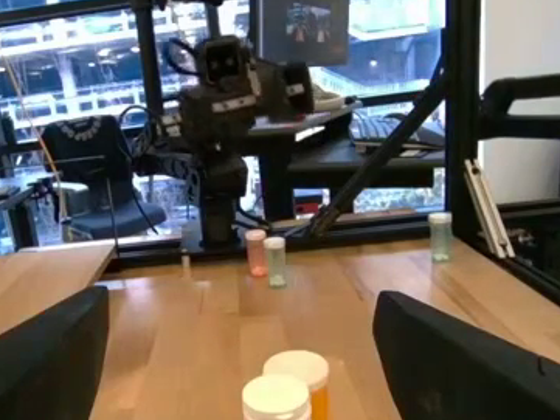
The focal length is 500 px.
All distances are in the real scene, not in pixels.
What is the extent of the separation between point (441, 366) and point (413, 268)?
614 millimetres

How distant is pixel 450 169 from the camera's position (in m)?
0.80

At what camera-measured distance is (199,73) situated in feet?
1.98

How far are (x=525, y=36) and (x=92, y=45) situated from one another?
7.479 ft

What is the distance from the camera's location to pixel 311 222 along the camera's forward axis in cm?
78.7

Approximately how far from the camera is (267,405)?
0.28 meters

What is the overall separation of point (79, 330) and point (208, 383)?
391mm

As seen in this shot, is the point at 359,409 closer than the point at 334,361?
Yes

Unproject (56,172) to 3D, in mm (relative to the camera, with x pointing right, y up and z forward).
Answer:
(-1125, 190, 2392)

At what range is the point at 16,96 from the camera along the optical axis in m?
3.01

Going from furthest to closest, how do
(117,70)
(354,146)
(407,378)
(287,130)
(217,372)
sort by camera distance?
(117,70) > (354,146) > (287,130) > (217,372) > (407,378)

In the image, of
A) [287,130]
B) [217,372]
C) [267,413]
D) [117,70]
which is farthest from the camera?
[117,70]

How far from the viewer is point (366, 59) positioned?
10.170 feet

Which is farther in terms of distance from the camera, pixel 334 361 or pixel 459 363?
pixel 334 361

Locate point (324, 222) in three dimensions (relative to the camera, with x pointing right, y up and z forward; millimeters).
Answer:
(64, -19, 783)

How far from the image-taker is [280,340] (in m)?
0.52

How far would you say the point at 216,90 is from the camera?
1.939 feet

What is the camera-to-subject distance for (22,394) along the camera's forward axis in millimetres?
61

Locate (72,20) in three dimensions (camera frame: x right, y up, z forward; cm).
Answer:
(-126.6, 115.7, 292.2)

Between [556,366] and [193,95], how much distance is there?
1.750 feet

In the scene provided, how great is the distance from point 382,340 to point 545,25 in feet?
7.95

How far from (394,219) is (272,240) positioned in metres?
0.28
